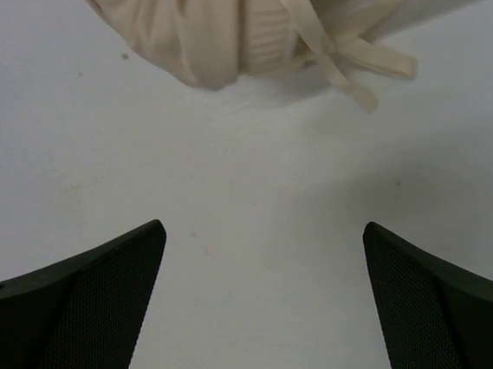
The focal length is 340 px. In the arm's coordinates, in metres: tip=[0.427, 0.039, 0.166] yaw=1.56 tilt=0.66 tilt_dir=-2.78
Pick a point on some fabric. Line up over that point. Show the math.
Fabric: pixel (209, 29)
Going straight down, the gripper lands at: (319, 160)
Error right in the image ≈ -0.042 m
Error up in the image ≈ 0.088 m
Image right, in the arm's axes = (cos(yaw), sin(yaw)) = (cos(1.56), sin(1.56)) = (0.011, 1.000)
Image up, in the arm's axes = (-sin(yaw), cos(yaw)) = (-1.000, 0.011)
Move = error right · image right + error up · image up = -0.042 · (0.011, 1.000) + 0.088 · (-1.000, 0.011) = (-0.088, -0.041) m
Goal = tip + move = (0.427, 0.039) + (-0.088, -0.041) = (0.339, -0.002) m
Length of the move = √((-0.088)² + (-0.041)²) = 0.097 m
Lined up before the move (within 0.02 m)? 0.097 ≥ 0.02, so no
